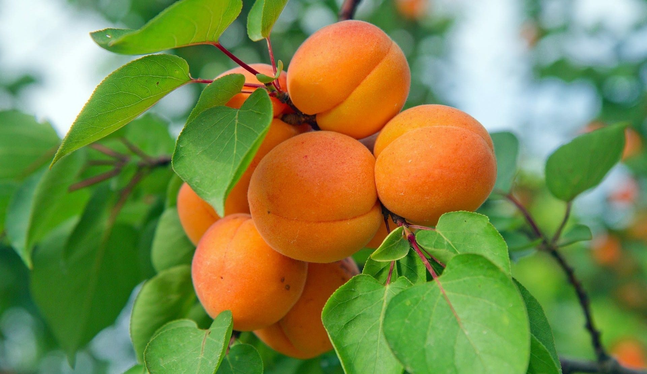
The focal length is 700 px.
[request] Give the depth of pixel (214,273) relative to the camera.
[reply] about 10.5 inches
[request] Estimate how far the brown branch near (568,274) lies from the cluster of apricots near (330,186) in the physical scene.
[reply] about 8.4 inches
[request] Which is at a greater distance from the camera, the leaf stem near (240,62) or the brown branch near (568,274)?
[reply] the brown branch
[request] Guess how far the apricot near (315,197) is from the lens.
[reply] about 9.4 inches
